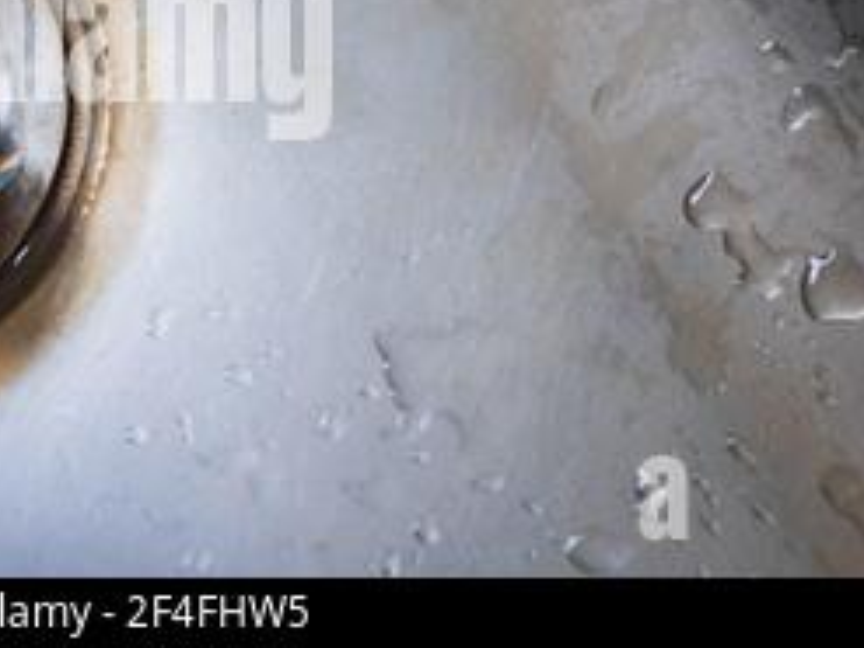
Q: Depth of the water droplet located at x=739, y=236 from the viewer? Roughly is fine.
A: 49 cm from the camera.
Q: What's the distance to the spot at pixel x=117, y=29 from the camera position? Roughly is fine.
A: Maybe 50 cm.
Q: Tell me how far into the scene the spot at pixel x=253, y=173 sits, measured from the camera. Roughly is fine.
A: Around 49 cm.
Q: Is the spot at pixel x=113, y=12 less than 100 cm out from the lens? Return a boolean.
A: true
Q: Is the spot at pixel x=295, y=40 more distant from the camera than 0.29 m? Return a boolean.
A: true
